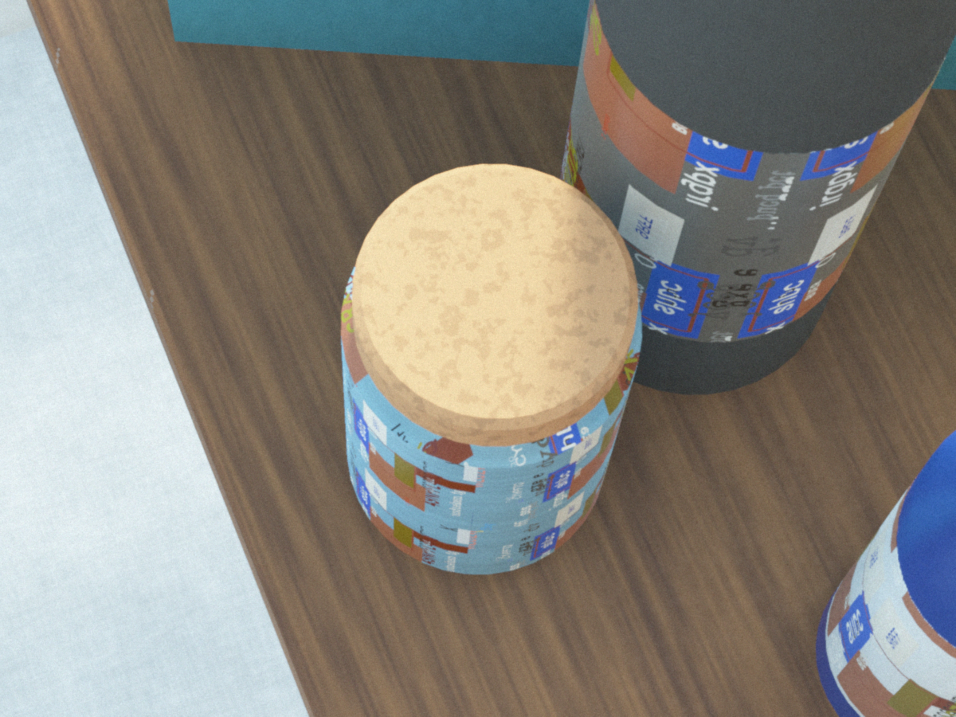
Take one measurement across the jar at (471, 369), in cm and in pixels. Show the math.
True span ~ 6.5 cm
Edge pixels: (342, 369), (636, 369)
Apparent span = 636 - 342 = 294 px
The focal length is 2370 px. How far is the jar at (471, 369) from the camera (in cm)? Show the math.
Depth = focal length * true span / apparent span = 2370 * 6.5 / 294 = 52.4 cm
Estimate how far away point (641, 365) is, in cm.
61.1
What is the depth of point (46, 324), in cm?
159.1
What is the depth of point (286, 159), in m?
0.643
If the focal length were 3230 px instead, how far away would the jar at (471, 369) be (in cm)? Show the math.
Depth = focal length * true span / apparent span = 3230 * 6.5 / 294 = 71.4 cm
